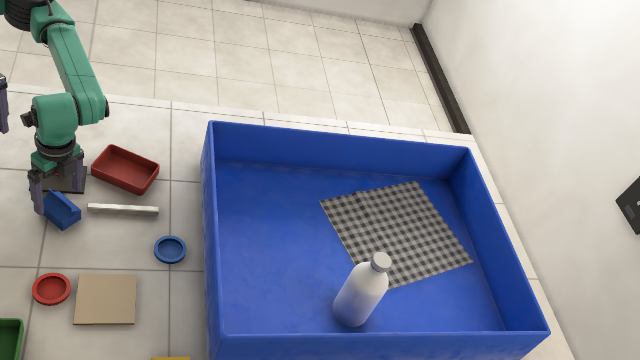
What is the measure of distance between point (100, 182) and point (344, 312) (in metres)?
0.62

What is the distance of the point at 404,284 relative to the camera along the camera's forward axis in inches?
53.76

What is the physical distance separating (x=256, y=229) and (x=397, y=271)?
1.136 feet

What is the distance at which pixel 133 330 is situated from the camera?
1.12 metres

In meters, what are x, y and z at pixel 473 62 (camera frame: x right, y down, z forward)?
(0.835, -0.639, 3.195)

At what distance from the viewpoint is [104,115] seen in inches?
42.60

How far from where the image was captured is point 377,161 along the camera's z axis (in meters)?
1.55

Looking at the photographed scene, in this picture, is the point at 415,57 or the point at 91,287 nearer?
the point at 91,287

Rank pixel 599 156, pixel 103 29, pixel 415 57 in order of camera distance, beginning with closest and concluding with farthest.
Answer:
1. pixel 599 156
2. pixel 103 29
3. pixel 415 57

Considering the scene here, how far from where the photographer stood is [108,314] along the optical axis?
3.670 ft

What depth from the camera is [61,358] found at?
1.05 metres

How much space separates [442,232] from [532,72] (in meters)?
1.51

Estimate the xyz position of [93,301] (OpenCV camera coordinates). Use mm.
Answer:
(-435, 233, 1127)

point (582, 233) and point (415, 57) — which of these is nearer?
point (582, 233)

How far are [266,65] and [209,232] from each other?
6.706 feet

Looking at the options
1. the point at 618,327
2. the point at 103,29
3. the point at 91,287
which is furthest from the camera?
the point at 103,29

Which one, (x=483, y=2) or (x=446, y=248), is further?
(x=483, y=2)

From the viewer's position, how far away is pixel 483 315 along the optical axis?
1.38 metres

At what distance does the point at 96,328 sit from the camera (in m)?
1.10

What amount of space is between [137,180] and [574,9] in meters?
2.01

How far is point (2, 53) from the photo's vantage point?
2.62m

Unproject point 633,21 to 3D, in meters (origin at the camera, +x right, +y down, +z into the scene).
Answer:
(1.169, -0.591, 2.189)

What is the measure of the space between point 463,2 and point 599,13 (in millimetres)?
1087
